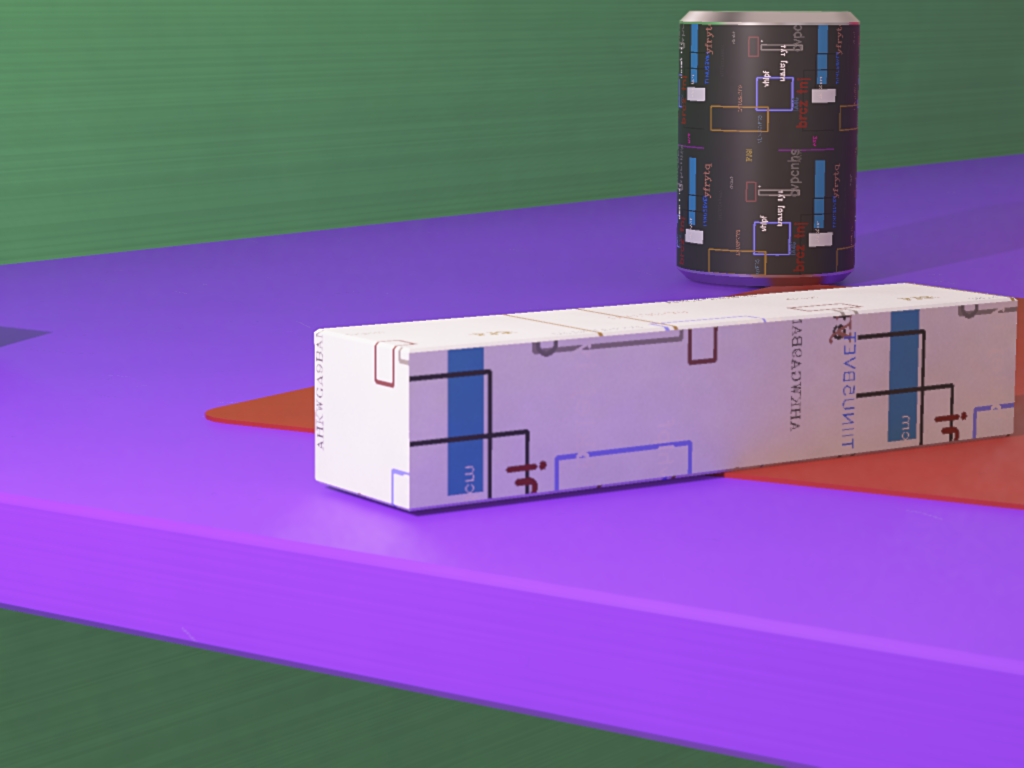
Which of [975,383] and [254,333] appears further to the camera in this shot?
[254,333]

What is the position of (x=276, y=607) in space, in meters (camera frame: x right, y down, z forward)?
(-0.052, 0.049, 0.585)

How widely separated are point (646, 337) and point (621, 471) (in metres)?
0.033

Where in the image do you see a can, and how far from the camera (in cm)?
(767,147), 106.0 cm

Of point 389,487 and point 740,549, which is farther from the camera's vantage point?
point 389,487

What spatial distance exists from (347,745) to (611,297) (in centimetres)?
42.5

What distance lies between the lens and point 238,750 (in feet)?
4.310

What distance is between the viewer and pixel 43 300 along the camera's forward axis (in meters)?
1.027

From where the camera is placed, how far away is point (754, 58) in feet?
3.464

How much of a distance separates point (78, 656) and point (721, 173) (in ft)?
1.259

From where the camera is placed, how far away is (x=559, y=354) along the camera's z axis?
2.055 ft

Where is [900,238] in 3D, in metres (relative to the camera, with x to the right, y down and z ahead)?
(0.190, -0.071, 1.295)

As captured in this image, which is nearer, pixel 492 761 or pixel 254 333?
pixel 254 333

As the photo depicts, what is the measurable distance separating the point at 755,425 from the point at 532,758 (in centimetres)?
88.4

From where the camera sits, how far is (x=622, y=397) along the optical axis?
0.638m

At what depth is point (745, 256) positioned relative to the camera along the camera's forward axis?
106.8 cm

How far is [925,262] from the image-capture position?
3.877 feet

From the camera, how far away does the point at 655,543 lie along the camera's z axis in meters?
0.581
